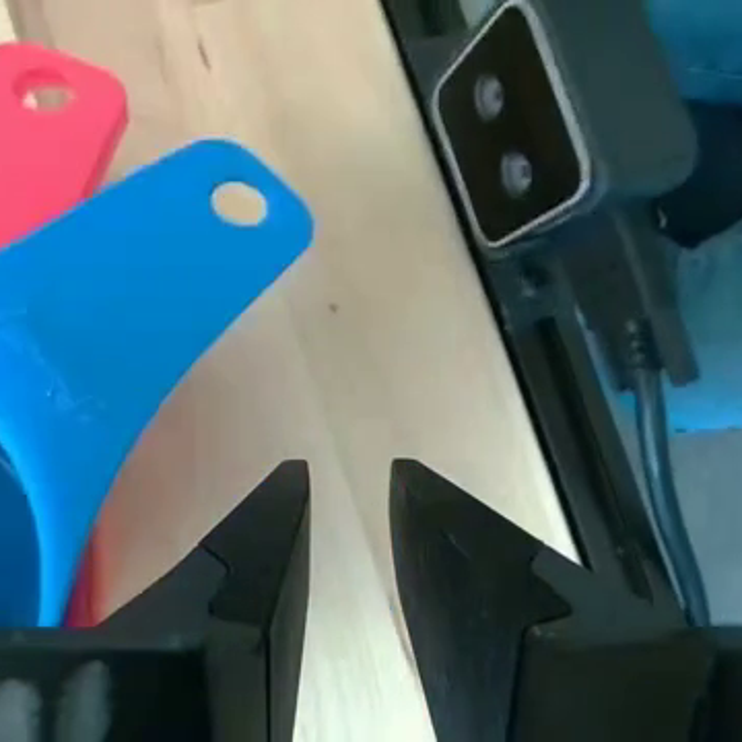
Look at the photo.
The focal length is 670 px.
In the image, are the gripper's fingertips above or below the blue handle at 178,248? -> below
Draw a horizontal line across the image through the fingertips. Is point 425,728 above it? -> no
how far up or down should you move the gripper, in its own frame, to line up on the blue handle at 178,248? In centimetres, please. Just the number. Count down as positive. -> -3.7
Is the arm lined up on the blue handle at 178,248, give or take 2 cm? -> no
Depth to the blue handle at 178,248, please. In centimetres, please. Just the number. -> 11.3
